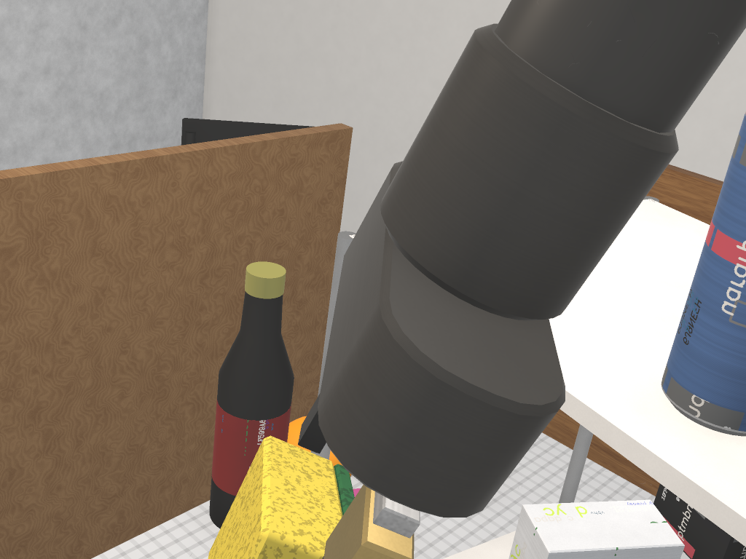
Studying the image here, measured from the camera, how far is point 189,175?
0.886m

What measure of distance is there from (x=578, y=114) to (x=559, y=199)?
0.80 inches

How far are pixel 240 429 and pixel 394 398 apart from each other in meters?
0.513

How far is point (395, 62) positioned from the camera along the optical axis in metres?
3.226

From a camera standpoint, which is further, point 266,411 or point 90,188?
point 90,188

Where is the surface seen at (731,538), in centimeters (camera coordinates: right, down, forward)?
(29.9, 21.7, 73.4)

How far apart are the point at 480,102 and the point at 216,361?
33.40 inches

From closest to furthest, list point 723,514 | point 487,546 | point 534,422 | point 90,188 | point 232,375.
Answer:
point 534,422 < point 723,514 < point 232,375 < point 487,546 < point 90,188

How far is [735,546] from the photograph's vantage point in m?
0.741

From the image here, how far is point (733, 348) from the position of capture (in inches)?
14.08

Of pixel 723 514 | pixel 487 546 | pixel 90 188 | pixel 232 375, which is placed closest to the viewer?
pixel 723 514

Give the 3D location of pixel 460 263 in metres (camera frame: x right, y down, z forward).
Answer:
(0.021, -0.004, 0.215)

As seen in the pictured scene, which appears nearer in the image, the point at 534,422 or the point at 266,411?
the point at 534,422

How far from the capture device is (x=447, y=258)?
0.709 feet

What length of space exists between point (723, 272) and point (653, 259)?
0.205m

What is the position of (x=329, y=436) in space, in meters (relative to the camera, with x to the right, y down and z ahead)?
(-0.010, 0.038, 0.210)

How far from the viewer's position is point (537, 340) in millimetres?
223

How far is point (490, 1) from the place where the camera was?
297.2 cm

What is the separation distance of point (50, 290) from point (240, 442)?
0.847 feet

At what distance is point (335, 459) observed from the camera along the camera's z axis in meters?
0.755

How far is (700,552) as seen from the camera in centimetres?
76.7

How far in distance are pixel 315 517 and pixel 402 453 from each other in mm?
96

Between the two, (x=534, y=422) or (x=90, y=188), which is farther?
(x=90, y=188)
